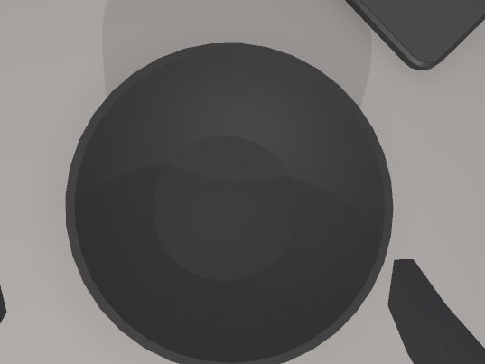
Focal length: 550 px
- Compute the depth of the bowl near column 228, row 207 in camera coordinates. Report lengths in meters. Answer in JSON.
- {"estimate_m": 0.227}
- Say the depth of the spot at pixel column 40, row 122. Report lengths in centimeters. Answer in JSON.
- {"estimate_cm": 22.6}
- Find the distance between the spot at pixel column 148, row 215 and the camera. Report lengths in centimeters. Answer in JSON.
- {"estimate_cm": 22.1}
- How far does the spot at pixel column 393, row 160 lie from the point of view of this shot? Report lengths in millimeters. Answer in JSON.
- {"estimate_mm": 241}
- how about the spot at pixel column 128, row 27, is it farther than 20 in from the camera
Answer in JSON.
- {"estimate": false}
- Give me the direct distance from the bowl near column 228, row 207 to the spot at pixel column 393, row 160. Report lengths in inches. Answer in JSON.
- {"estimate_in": 3.0}
